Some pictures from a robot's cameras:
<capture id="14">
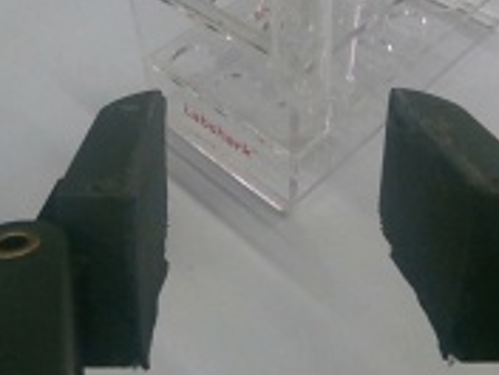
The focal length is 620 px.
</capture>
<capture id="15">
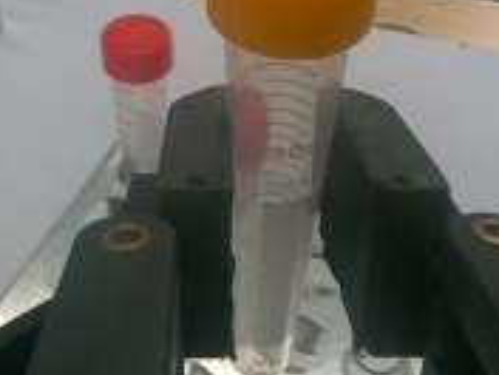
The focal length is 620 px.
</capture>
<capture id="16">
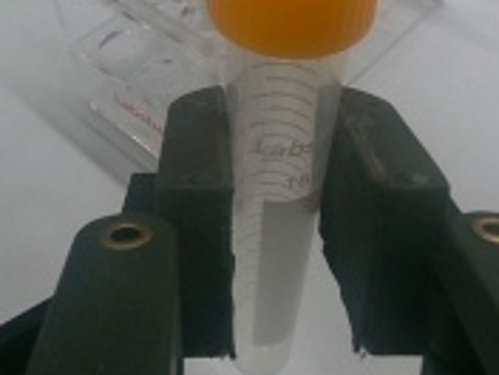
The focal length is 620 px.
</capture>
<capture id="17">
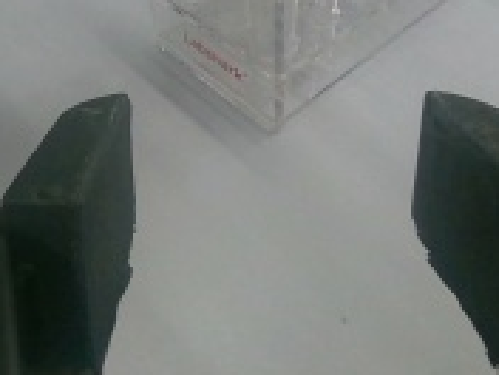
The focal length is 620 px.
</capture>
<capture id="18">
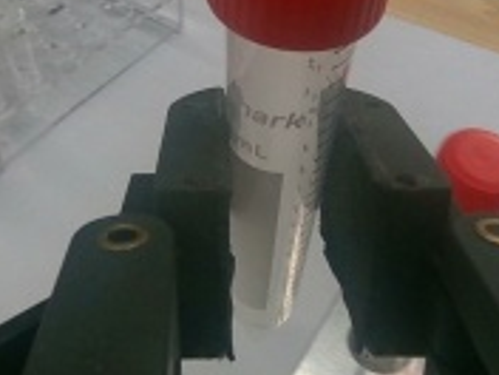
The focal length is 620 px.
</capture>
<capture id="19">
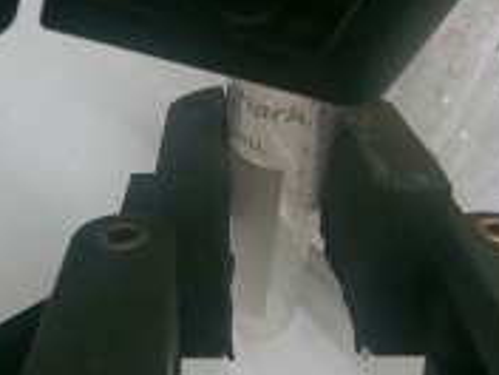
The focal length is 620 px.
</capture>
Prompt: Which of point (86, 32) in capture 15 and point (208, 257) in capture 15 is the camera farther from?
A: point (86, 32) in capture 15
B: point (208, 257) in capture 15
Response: A: point (86, 32) in capture 15

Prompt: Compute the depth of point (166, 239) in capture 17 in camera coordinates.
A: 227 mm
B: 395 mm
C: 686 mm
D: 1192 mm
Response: A: 227 mm

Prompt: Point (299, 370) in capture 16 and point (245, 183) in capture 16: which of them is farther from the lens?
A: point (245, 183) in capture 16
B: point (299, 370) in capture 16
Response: B: point (299, 370) in capture 16

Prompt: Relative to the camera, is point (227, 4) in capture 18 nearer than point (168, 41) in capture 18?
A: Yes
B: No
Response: A: Yes

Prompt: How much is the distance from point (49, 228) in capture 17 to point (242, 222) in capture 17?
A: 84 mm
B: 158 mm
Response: B: 158 mm

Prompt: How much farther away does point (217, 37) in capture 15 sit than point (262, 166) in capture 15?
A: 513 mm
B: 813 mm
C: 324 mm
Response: C: 324 mm

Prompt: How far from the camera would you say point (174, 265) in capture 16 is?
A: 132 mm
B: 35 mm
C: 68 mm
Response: C: 68 mm

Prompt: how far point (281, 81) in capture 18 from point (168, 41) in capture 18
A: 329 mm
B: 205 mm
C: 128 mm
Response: A: 329 mm

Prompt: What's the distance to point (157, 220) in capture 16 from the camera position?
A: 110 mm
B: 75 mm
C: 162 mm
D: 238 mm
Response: B: 75 mm

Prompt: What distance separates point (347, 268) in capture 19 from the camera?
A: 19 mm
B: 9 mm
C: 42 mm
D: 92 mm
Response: D: 92 mm

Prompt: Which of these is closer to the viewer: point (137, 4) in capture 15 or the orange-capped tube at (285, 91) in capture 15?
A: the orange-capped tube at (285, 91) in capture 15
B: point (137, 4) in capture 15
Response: A: the orange-capped tube at (285, 91) in capture 15

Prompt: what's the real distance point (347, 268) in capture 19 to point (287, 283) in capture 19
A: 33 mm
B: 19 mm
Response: A: 33 mm

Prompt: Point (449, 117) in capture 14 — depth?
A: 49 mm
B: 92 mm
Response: B: 92 mm

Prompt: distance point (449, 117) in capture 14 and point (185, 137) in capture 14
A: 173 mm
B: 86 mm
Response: A: 173 mm

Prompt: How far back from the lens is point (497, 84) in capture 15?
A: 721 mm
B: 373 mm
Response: B: 373 mm

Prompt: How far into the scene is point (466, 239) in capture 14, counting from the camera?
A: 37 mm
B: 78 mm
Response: B: 78 mm

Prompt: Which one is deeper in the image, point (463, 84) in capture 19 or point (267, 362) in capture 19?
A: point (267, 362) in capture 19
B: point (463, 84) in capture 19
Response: A: point (267, 362) in capture 19

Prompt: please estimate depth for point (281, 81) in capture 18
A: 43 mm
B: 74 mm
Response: B: 74 mm

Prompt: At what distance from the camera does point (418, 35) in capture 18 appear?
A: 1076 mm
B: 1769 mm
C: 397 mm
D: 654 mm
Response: C: 397 mm

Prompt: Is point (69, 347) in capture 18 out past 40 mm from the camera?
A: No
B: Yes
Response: B: Yes

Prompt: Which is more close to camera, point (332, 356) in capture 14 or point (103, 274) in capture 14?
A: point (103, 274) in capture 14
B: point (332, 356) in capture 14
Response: A: point (103, 274) in capture 14

